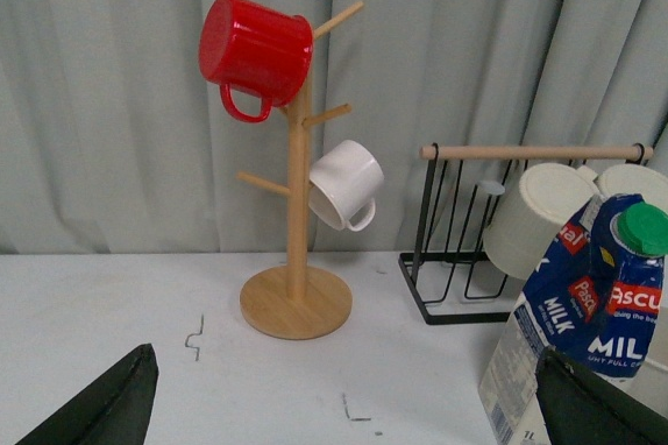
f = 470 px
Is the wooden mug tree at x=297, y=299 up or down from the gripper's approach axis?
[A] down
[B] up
A

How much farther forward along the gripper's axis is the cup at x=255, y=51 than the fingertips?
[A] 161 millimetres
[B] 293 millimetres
B

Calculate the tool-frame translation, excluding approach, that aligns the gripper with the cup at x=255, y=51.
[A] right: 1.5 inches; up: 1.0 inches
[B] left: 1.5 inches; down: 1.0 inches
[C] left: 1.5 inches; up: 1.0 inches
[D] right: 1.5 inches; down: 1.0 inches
C

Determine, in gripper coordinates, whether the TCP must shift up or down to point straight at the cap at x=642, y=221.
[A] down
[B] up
A

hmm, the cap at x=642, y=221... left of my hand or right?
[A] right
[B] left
A

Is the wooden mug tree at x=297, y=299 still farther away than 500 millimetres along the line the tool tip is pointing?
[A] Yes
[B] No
B

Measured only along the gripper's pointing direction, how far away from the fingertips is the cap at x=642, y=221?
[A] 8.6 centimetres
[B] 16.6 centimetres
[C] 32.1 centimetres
B

